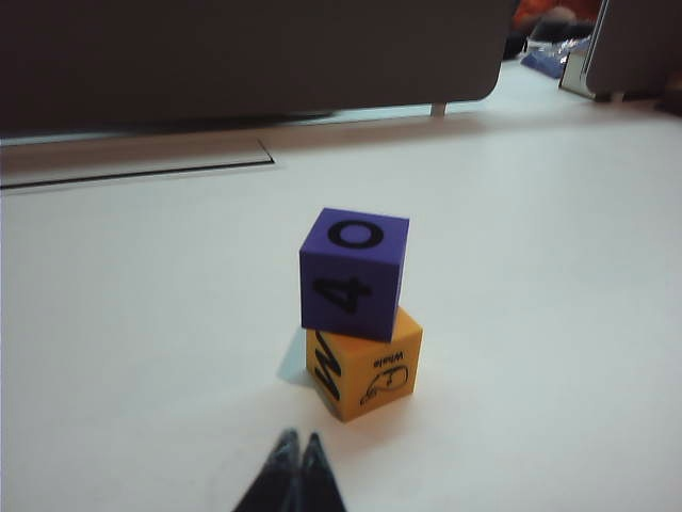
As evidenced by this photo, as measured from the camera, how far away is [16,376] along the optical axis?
0.297 meters

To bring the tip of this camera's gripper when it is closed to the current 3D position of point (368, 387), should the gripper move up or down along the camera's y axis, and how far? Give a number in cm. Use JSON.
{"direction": "down", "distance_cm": 3.6}

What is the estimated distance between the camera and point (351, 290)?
249mm

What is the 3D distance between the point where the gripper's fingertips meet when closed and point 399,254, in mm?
157

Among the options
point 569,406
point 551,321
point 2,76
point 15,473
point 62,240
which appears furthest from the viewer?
point 2,76

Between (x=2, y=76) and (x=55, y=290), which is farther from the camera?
(x=2, y=76)

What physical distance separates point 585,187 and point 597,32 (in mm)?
443

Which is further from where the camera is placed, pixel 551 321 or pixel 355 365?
pixel 551 321

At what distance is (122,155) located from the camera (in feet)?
1.987

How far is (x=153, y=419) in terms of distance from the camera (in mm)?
275

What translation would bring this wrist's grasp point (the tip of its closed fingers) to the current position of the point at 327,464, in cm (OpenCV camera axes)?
(-0.3, 7.1, 16.1)

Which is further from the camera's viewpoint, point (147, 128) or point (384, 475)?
point (147, 128)

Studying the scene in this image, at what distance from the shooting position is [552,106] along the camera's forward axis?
0.911 meters

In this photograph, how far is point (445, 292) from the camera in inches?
15.41

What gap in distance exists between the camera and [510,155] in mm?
673

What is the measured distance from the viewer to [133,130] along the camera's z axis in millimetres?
686

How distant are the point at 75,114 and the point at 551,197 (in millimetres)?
588

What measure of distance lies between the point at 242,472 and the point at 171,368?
92 millimetres

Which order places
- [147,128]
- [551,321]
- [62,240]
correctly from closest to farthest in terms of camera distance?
[551,321]
[62,240]
[147,128]

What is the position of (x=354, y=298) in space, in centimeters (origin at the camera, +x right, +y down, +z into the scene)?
(0.2, 2.1, 25.0)

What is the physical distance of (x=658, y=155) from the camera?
70.3cm

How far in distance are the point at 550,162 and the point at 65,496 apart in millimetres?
635

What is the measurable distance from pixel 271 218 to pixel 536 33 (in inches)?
48.50

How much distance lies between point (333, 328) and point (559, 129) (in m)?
0.679

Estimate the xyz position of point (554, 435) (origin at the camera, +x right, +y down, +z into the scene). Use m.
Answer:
(0.117, 0.102, 0.278)

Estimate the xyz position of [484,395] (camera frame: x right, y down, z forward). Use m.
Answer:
(0.083, 0.086, 0.301)

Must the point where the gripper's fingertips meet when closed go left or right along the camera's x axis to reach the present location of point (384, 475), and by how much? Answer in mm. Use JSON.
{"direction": "right", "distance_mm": 27}
